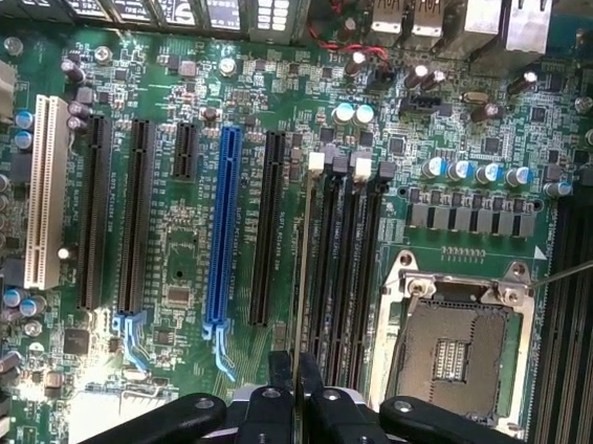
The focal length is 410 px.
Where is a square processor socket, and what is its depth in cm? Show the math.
Pixel: (458, 351)
Endpoints: (376, 330), (529, 351)
Size in the image = √((529 - 376)² + (351 - 330)²) = 154 px
Real size ≈ 7.7 cm
Depth = focal length · real size / size in the image = 410 · 7.7 / 154 = 20.5 cm
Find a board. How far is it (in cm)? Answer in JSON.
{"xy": [174, 266], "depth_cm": 19.6}
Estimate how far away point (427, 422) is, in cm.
9.6
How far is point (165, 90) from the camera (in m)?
0.19
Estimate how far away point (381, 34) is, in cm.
17.9
